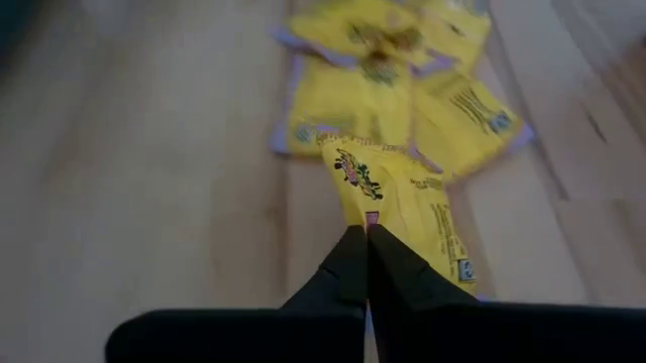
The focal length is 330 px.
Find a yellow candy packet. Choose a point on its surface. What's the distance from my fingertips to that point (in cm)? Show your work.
Where the fingertips would meet: pixel (357, 238), depth ≈ 10.9 cm
Yellow candy packet: pixel (469, 129), depth ≈ 17.9 cm
Ahead = object depth - fingertip depth = 17.9 - 10.9 = 7.0 cm
Right of the fingertips ≈ 6.8 cm
Down from the fingertips ≈ -4.8 cm
Distance = sqrt(ahead^2 + right^2 + down^2) = sqrt(7.0^2 + 6.8^2 + (-4.8)^2) = 10.9 cm
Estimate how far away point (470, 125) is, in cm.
17.9
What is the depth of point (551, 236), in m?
0.159
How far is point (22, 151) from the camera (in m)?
0.180
